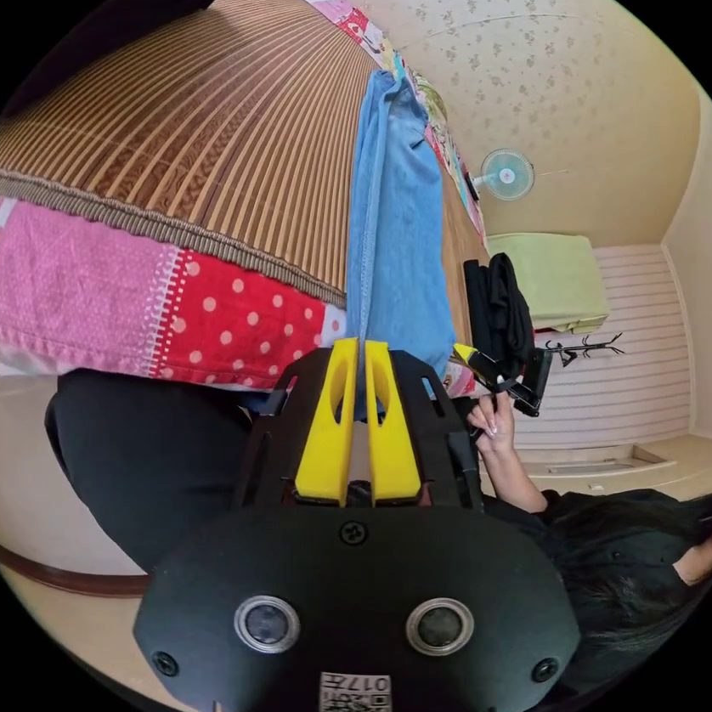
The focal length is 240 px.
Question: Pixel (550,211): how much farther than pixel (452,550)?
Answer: Just about 1.558 metres.

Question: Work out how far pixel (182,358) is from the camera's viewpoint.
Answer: 0.130 metres or so.

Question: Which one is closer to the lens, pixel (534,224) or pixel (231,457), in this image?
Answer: Pixel (231,457) is closest.

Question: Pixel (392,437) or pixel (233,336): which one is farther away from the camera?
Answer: Pixel (233,336) sits farther back.

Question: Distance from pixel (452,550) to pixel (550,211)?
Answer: Best guess: 2.828 metres.

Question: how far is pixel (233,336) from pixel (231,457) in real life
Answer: About 0.087 metres, straight-line.

